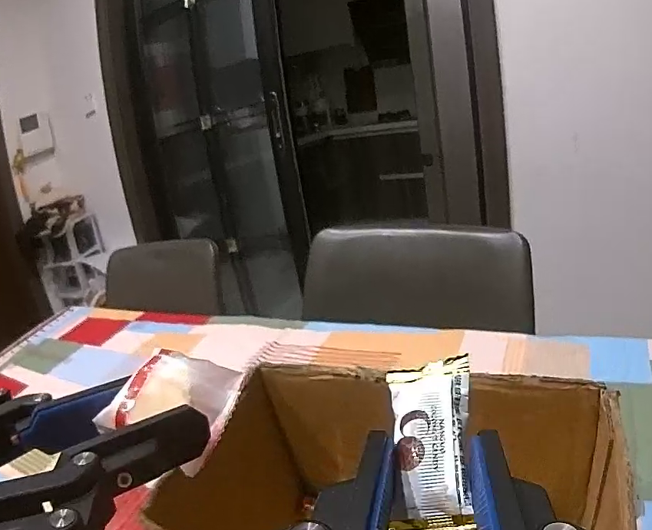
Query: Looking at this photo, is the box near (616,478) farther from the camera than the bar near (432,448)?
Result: yes
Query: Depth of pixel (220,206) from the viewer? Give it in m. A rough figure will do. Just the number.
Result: 1.88
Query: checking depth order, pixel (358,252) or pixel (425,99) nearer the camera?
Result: pixel (358,252)
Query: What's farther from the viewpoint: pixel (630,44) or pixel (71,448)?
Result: pixel (630,44)
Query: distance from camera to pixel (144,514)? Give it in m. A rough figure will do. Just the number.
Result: 0.21
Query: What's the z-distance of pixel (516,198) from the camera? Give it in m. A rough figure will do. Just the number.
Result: 1.24
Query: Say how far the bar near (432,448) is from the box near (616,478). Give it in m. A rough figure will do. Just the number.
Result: 0.14
